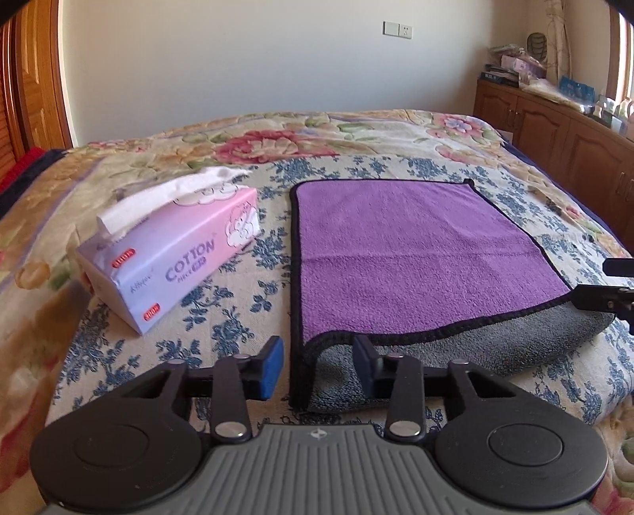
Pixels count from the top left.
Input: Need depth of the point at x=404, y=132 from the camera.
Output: 69.5 cm
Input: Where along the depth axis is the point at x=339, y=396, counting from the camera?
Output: 14.5 cm
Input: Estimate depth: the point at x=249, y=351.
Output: 18.4 cm
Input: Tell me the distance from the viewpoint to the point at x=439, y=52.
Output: 122.9 cm
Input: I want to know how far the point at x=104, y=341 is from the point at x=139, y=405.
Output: 16.8 cm
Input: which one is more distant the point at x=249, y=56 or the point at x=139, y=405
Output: the point at x=249, y=56
